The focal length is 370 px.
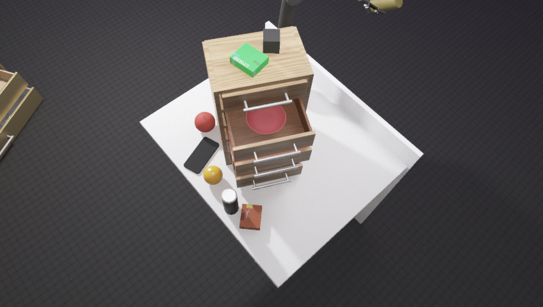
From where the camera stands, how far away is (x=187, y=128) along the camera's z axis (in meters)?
1.490

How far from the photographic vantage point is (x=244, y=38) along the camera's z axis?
109.6 cm

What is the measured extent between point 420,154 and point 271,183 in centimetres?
55.7

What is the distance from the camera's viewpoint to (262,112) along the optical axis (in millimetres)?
1187

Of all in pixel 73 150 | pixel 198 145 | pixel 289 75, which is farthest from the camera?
pixel 73 150

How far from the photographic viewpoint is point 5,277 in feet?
6.338

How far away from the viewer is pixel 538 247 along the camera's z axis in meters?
2.103

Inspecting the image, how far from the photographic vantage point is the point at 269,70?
41.14 inches

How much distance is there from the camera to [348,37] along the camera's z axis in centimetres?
278.6

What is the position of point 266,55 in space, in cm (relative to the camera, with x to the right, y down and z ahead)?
(-1.5, -27.6, 103.3)

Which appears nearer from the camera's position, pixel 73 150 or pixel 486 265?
pixel 486 265

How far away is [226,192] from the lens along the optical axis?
48.45 inches

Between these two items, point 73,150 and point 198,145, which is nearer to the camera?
point 198,145

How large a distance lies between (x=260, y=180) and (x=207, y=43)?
52.6cm

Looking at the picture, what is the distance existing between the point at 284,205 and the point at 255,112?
0.381 meters

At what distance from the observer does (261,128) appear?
1.160 metres

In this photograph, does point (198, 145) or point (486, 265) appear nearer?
point (198, 145)

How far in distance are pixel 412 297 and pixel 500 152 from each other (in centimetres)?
114.2

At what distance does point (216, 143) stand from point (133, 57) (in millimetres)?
1544

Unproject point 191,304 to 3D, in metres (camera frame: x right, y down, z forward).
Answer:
(-0.416, 0.780, 1.905)

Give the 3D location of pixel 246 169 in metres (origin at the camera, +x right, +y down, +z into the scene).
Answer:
(-0.078, 0.049, 1.162)

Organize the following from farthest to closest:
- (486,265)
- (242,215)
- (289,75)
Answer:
1. (486,265)
2. (242,215)
3. (289,75)

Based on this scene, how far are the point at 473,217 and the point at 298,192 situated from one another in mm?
1366
